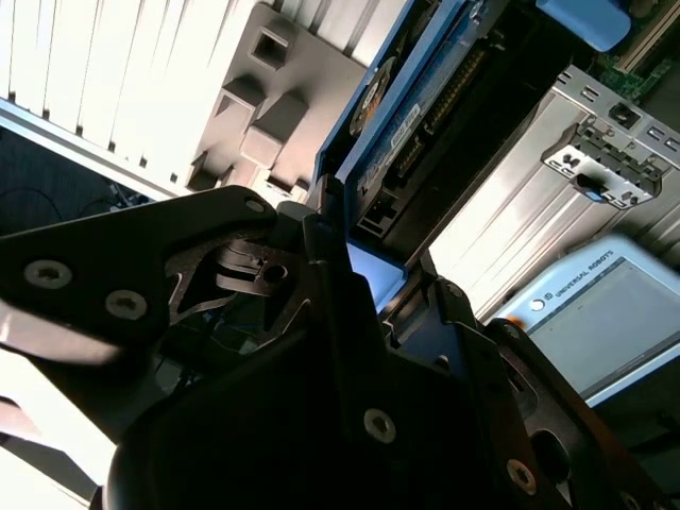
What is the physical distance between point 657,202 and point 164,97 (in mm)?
563

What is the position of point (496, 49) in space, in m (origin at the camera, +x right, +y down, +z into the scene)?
(0.041, -0.053, 0.109)

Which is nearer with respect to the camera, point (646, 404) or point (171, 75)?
point (171, 75)

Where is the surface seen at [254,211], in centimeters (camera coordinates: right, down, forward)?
(-2.1, -1.0, 10.6)

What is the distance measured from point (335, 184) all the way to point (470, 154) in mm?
49

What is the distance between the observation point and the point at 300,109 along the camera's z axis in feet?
1.405

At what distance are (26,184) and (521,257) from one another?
1.614 meters

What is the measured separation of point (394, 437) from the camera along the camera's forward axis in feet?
0.218

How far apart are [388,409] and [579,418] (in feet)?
0.192

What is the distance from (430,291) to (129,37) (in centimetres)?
45.1

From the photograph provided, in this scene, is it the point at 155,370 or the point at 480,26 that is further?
the point at 480,26

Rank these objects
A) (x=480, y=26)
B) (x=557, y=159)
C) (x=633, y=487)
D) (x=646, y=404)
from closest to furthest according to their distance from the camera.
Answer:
(x=633, y=487)
(x=480, y=26)
(x=557, y=159)
(x=646, y=404)

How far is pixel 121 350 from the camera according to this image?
0.208 feet

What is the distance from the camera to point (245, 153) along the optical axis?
13.02 inches

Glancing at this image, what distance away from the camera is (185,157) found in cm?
49.8

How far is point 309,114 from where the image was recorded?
44.6cm

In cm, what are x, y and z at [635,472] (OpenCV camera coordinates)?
(6.5, 4.8, 9.1)

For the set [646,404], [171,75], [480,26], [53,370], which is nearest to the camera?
[53,370]

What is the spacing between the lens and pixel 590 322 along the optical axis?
52.1 cm

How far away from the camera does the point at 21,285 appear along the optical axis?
0.207 ft

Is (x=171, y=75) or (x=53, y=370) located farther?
(x=171, y=75)

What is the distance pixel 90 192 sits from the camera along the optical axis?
143.9 cm
